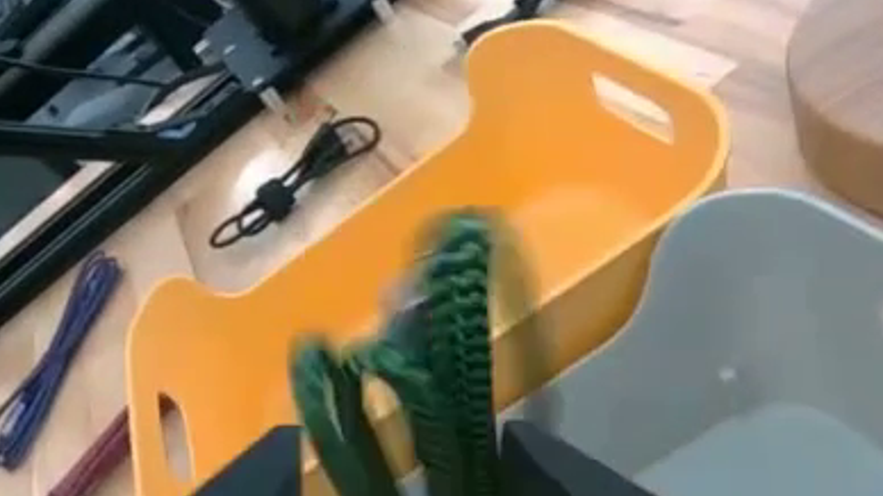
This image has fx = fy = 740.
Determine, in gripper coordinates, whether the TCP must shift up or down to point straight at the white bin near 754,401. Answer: It's down in the gripper's frame.
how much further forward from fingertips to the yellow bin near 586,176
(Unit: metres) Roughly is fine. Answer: Roughly 0.21 m.
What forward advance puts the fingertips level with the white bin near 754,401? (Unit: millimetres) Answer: Estimated 96 mm.
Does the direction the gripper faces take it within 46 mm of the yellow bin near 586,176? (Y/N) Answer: N
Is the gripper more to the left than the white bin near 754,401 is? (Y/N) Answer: Y
